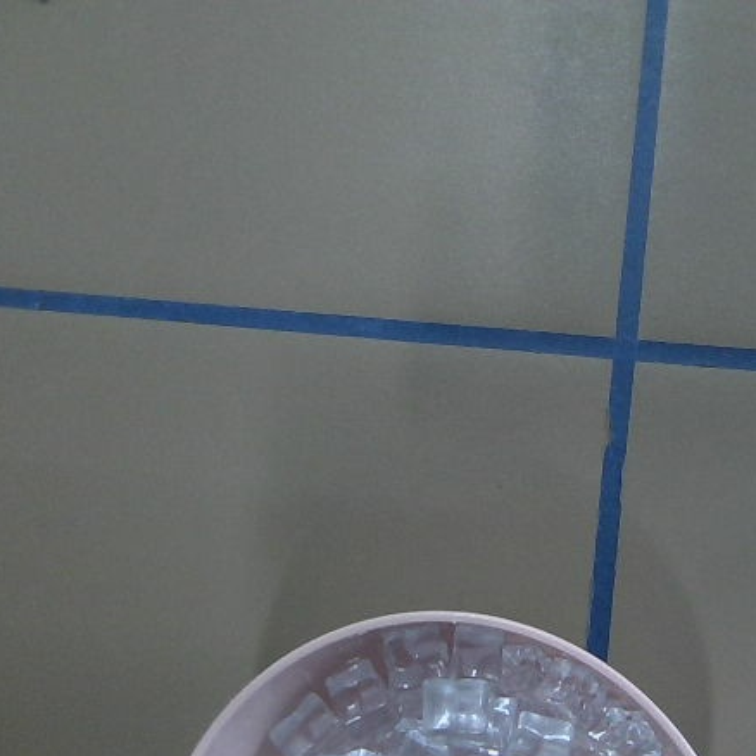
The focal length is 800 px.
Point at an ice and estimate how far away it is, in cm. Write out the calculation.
Pixel: (302, 732)
Edges: (280, 752), (326, 708)
Span in pixels = sqrt((326 - 280)**2 + (752 - 708)**2) = 64 px
True span ~ 2.4 cm
Depth = focal length * true span / span in pixels = 800 * 2.4 / 64 = 30.0 cm
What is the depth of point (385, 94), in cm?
38.9
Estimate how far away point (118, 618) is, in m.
0.381
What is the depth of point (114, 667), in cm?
37.9
